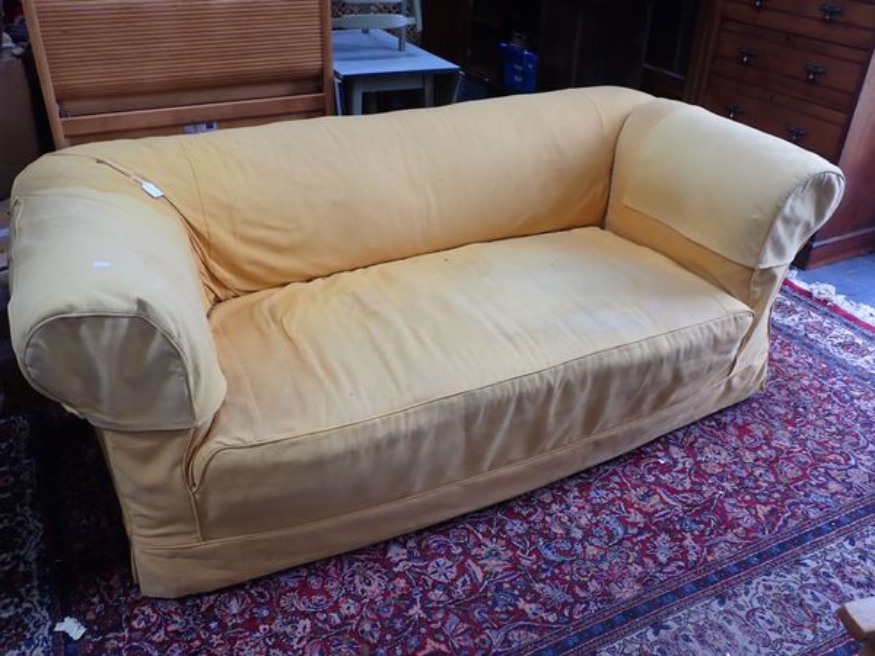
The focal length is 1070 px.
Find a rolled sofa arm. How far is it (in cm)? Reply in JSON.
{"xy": [111, 309], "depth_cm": 202.8}
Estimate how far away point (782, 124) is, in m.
3.879
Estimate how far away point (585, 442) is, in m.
2.699
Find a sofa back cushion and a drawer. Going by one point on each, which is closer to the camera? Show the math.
Sofa back cushion: pixel (384, 184), depth ≈ 281.6 cm
Drawer: pixel (791, 64), depth ≈ 378.9 cm
Depths: 281.6 < 378.9
Closer: sofa back cushion
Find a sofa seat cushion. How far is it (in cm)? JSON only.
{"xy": [446, 372], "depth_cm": 242.3}
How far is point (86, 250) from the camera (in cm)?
213.3
